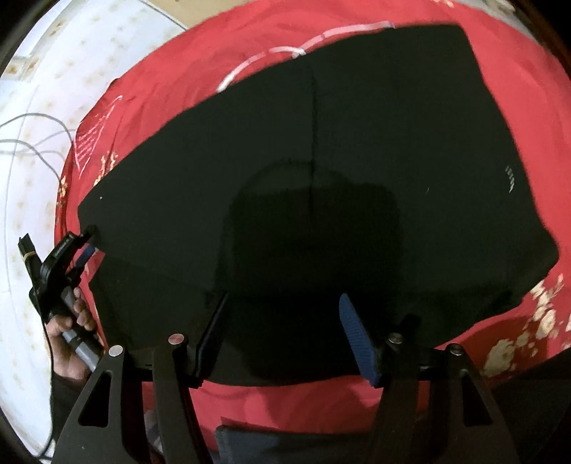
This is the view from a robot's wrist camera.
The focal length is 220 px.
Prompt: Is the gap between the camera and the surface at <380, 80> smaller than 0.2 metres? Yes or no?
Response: Yes.

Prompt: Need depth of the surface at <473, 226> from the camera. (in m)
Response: 0.087 metres.

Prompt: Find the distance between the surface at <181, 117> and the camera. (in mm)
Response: 163 millimetres.

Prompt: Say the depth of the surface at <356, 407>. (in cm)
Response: 12.5 centimetres.

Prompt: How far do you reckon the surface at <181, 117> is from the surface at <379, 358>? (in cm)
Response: 22.3 centimetres.

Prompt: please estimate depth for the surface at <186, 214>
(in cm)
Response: 16.2 centimetres.

